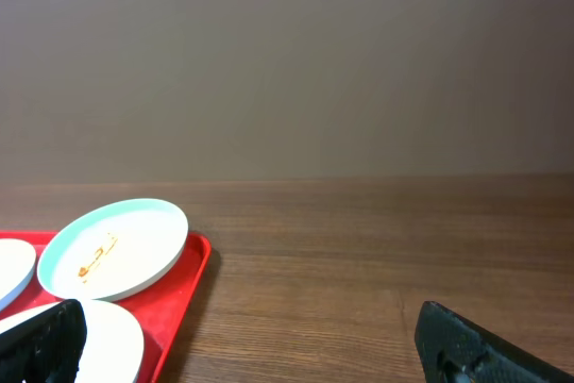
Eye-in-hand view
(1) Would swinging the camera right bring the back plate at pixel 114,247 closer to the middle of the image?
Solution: no
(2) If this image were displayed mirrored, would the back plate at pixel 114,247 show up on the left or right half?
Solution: right
